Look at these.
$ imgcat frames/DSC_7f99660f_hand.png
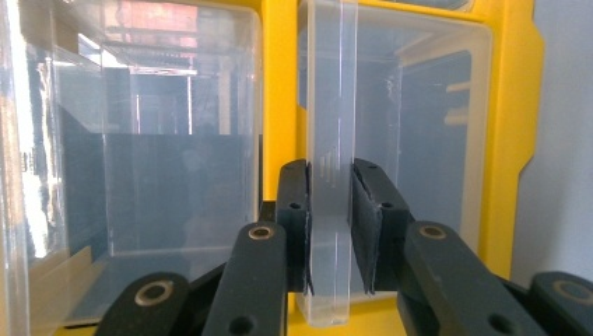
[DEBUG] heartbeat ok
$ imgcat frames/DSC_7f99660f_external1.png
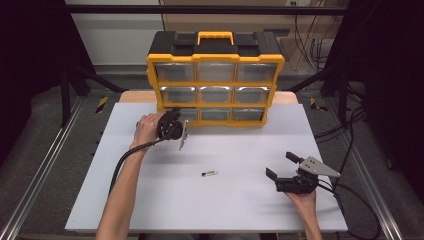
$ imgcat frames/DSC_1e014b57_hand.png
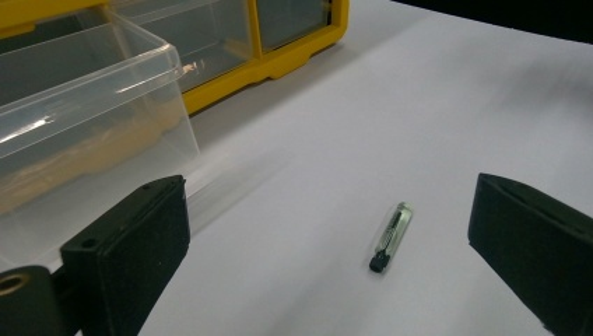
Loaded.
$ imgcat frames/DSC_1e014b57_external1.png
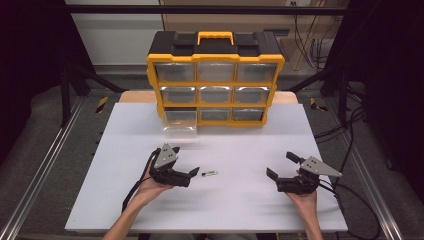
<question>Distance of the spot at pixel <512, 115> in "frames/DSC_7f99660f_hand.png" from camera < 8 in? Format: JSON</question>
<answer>{"value": true}</answer>
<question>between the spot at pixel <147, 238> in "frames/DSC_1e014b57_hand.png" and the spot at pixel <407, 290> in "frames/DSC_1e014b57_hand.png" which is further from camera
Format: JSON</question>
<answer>{"value": "spot at pixel <407, 290> in \"frames/DSC_1e014b57_hand.png\""}</answer>
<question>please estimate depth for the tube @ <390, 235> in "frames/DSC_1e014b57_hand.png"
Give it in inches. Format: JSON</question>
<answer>{"value_in": 7.5}</answer>
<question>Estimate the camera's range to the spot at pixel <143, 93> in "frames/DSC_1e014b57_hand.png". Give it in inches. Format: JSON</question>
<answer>{"value_in": 5.7}</answer>
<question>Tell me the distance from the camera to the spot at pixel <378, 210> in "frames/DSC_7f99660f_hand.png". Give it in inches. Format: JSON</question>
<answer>{"value_in": 2.9}</answer>
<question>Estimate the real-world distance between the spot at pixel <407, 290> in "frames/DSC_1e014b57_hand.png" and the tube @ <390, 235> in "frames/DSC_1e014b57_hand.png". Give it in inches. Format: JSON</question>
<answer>{"value_in": 1.3}</answer>
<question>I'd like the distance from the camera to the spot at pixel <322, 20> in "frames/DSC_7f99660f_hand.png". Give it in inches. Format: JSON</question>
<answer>{"value_in": 3.4}</answer>
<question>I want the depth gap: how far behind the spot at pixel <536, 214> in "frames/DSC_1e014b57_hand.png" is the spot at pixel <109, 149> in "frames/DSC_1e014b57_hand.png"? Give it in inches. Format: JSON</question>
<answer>{"value_in": 3.8}</answer>
